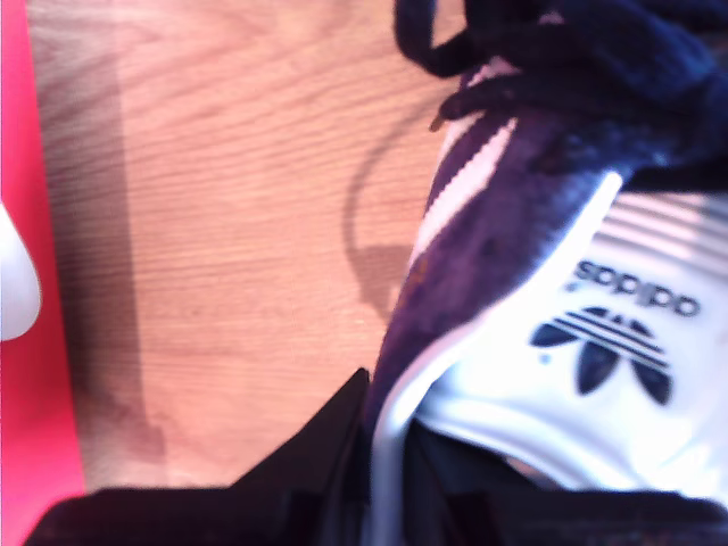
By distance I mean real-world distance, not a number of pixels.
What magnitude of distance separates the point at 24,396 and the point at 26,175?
79 mm

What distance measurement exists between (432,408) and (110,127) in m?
0.161

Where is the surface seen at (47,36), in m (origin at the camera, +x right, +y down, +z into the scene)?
(-0.120, -0.088, 0.192)

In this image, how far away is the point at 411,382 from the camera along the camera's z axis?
0.091 meters

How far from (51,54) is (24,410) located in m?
0.130

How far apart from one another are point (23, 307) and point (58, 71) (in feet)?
0.291

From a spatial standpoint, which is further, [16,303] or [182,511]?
[16,303]

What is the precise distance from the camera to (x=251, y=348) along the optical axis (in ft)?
0.613

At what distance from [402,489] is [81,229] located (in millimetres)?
165

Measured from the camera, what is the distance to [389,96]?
0.522 feet

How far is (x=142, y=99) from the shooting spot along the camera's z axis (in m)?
0.184

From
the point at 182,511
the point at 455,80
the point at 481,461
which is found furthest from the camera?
the point at 455,80

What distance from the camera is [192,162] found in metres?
0.182

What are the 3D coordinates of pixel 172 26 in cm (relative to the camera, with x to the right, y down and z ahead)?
(-6.7, -8.4, 17.7)

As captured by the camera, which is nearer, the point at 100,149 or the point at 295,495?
the point at 295,495

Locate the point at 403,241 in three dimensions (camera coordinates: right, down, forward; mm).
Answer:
(10, -10, 165)

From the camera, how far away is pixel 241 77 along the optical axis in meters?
0.172

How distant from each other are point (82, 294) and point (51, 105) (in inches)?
2.86

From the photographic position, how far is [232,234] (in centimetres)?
18.2

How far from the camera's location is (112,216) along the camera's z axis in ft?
0.642

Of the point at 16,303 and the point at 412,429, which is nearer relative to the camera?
the point at 412,429

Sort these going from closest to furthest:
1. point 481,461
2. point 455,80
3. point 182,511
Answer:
point 182,511, point 481,461, point 455,80

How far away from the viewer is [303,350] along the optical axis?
18.1 centimetres
